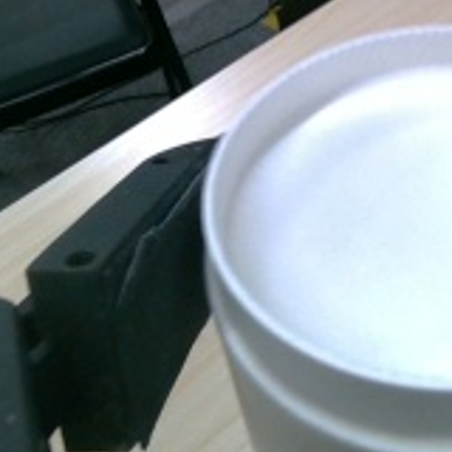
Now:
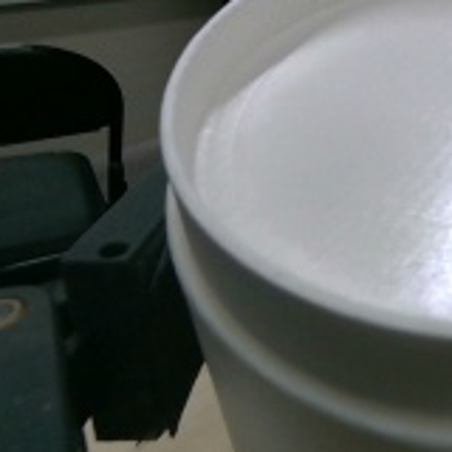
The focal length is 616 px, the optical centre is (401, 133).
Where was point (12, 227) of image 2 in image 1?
[50, 42]
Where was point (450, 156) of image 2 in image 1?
moved
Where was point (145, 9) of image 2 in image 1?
out of view
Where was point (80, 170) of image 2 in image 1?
out of view
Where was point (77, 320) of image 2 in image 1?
on the gripper
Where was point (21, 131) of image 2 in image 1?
out of view
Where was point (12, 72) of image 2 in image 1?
out of view
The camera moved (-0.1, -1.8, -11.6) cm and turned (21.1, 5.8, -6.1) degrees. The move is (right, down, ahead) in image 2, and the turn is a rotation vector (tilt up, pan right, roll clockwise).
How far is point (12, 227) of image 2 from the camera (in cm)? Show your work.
In image 1: (50, 42)
Lens distortion: small
Corrected for the turn = (50, 42) rotated by (-21.1, -5.8, 6.1) degrees = (-39, 230)
Parallax in x = -39 - 12 = -51 px
Pixels from centre = -39 - 401 = -440 px
Depth = (focal length * move right - pixels from centre * move ahead) / parallax = (616 * (-0.1) - (-440) * (-11.6)) / (-51) = (-61.6 - 5104) / (-51) = -5165.6 / (-51) = 101.3 cm
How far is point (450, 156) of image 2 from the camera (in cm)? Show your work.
In image 1: it moved, so can't triangulate
Estimated depth ~ 8.0 cm
